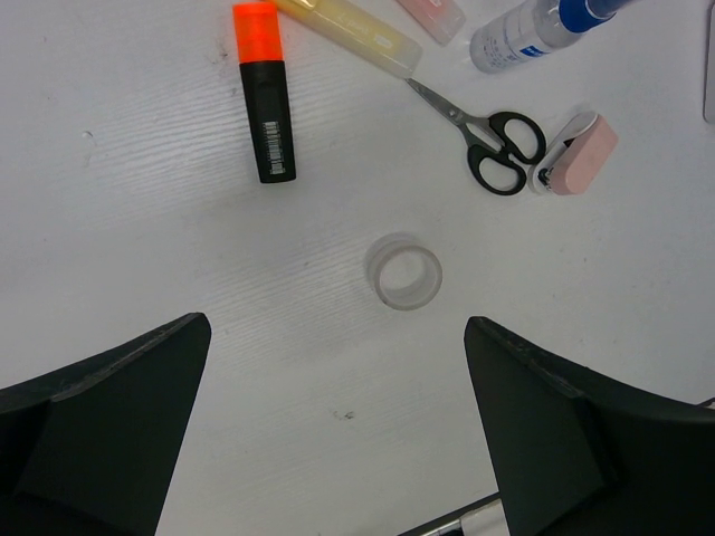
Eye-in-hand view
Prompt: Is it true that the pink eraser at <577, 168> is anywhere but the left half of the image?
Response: Yes.

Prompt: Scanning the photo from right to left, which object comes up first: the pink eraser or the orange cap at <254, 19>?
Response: The pink eraser.

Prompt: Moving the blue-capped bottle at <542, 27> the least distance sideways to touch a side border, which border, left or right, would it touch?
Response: Right.

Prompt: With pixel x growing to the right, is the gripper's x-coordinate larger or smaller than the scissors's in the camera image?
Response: Smaller.

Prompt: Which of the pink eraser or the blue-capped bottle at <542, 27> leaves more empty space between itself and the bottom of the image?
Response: The blue-capped bottle.

